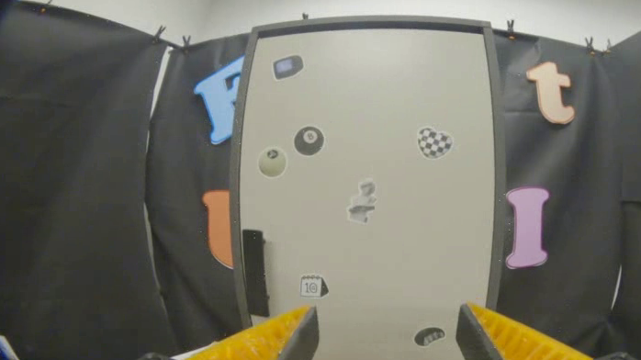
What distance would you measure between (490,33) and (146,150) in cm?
125.2

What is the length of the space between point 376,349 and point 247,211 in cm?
30.9

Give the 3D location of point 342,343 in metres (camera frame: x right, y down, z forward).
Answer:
(0.021, 0.287, 0.399)

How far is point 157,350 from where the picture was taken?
0.907m

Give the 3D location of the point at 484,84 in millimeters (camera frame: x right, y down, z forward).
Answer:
(221, -161, 357)

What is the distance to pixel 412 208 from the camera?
1.229 ft

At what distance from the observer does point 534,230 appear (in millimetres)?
820

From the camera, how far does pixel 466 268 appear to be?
1.150 feet

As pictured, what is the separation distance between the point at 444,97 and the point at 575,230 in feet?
2.911

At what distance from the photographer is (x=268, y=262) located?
0.428 m

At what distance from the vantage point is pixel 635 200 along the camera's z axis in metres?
0.625

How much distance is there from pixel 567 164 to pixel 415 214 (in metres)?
0.844

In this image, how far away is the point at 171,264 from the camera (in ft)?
3.383

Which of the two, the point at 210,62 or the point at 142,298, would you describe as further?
the point at 210,62

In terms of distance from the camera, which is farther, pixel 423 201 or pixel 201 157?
pixel 201 157

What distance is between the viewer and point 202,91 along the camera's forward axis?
1147 mm

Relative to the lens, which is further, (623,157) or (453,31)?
(623,157)
